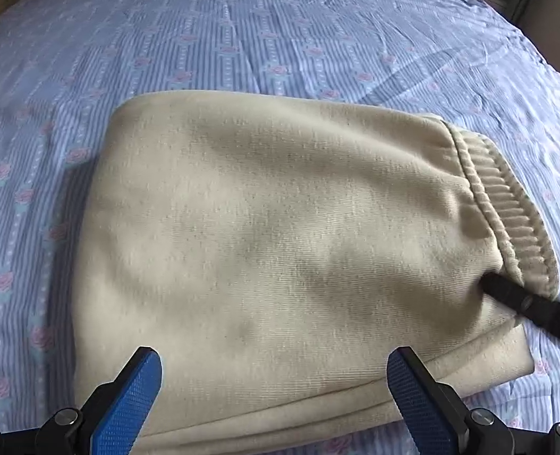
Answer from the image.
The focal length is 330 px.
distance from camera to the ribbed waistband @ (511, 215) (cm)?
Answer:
18.6 cm
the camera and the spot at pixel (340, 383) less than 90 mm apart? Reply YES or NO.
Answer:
NO
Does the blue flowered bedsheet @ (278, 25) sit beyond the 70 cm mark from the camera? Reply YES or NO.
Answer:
NO
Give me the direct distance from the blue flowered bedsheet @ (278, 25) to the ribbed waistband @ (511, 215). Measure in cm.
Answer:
38.7 cm
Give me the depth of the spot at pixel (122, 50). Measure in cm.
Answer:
36.4 cm
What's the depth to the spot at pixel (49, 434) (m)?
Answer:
0.056 m
